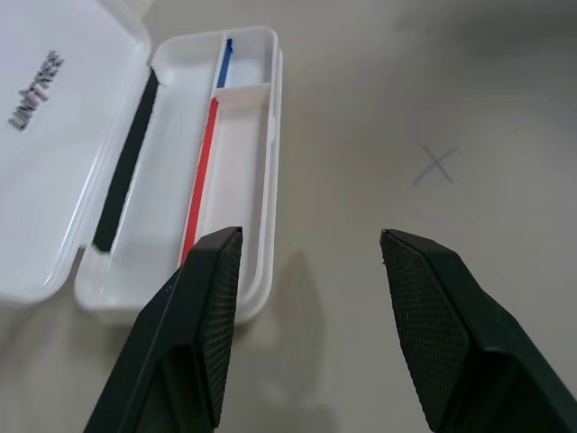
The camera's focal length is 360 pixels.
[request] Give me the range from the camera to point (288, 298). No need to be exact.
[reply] 0.16 m
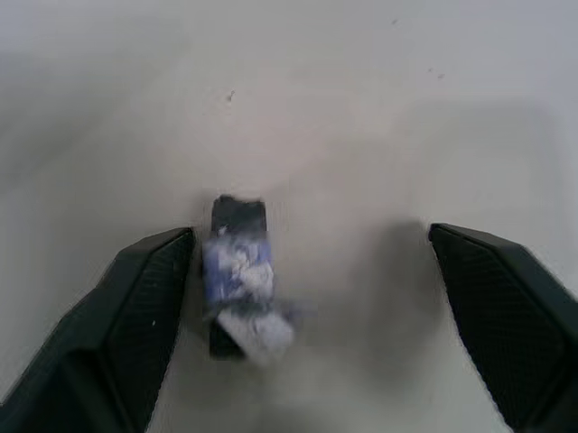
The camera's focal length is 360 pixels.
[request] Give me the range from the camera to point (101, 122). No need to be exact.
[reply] 0.10 m
